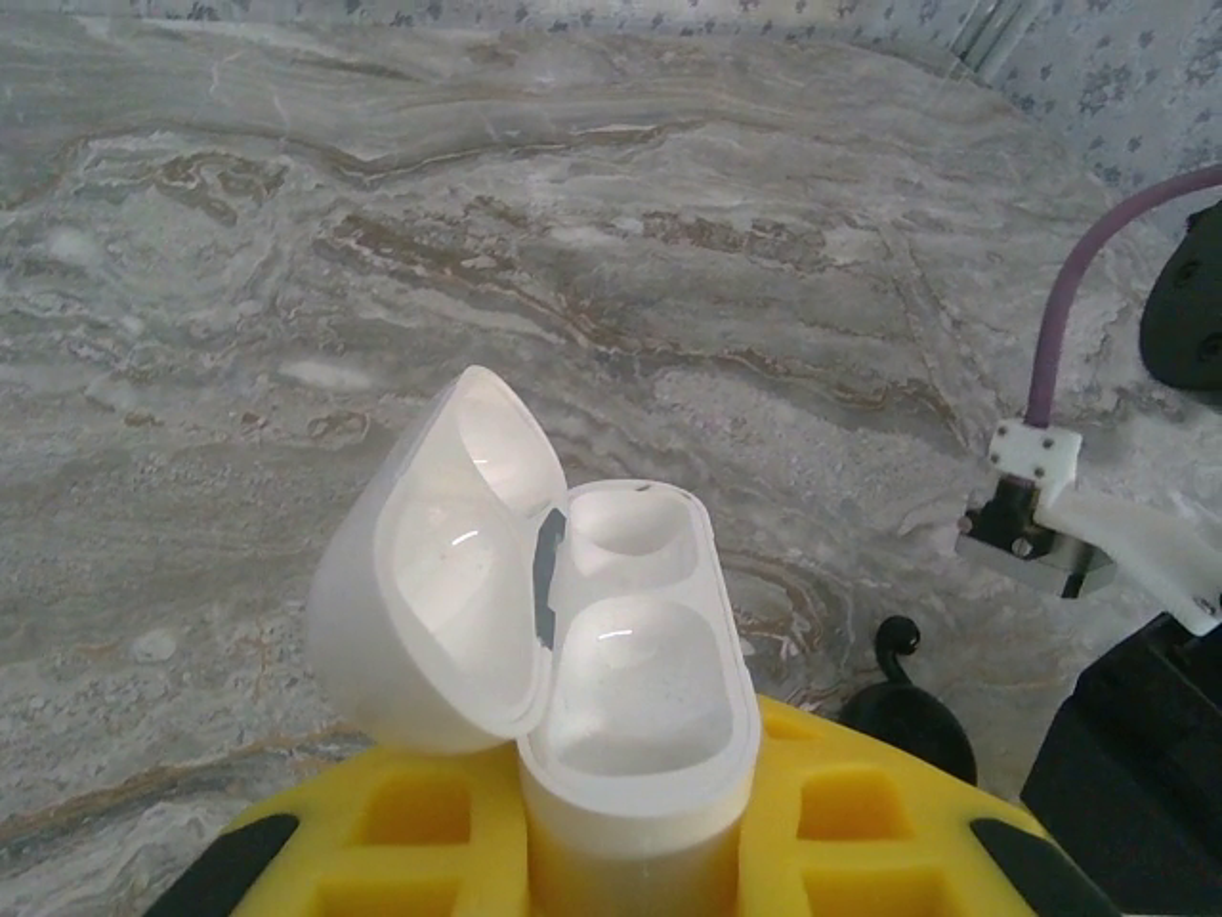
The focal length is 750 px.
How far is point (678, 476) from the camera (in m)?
0.31
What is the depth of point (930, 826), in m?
0.06
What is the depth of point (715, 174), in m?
0.45
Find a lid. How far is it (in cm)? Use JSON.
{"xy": [426, 631], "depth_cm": 5.9}
